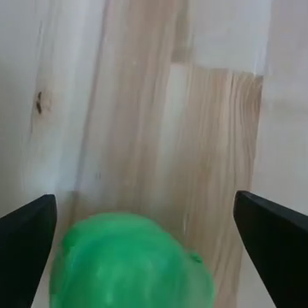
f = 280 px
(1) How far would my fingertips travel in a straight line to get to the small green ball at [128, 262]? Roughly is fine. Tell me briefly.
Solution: Estimated at 1 inch.
